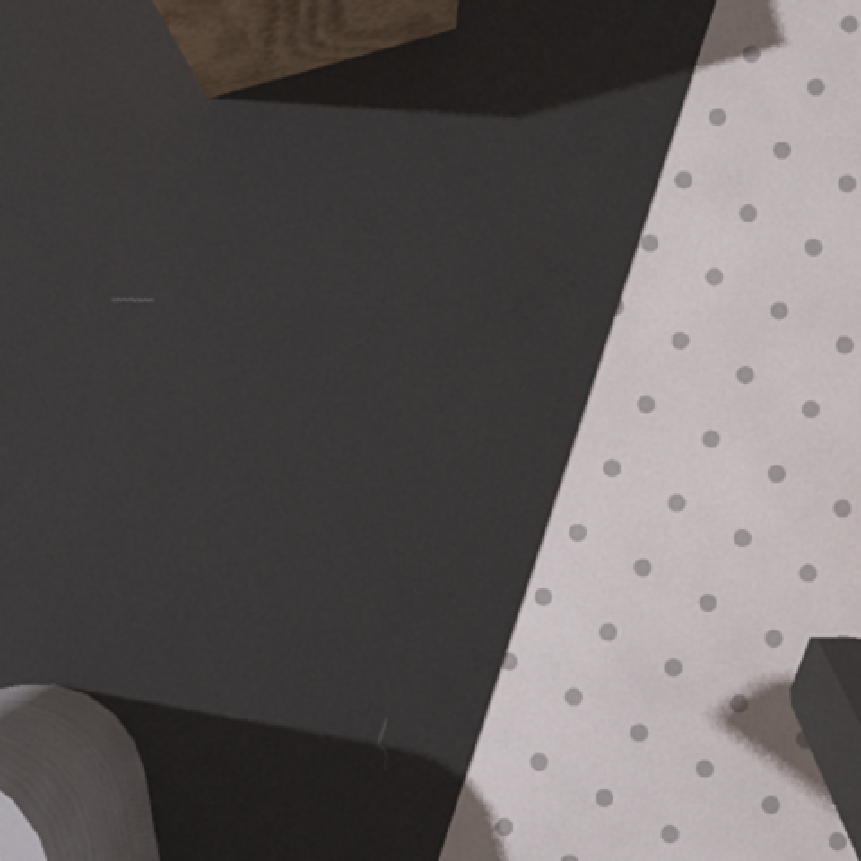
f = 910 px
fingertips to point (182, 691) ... 9.5 centimetres.
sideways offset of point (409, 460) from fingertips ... 0.5 centimetres right.
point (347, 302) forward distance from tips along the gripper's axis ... 10.1 centimetres.
